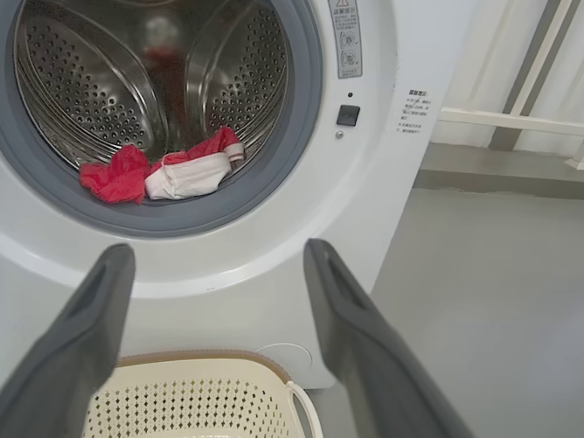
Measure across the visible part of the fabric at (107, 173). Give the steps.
Actual size ~ 8.1 cm
Edges: (79, 173), (149, 173)
Size in pixels = 149 - 79 = 70 px
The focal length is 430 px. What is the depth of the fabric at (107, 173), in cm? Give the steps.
Distance = focal length * actual size / size in pixels = 430 * 8.1 / 70 = 49.8 cm
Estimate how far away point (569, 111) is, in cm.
146.3
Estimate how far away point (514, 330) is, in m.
0.840
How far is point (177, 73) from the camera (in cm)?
76.2
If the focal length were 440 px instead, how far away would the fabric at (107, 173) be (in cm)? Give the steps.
Distance = focal length * actual size / size in pixels = 440 * 8.1 / 70 = 50.9 cm
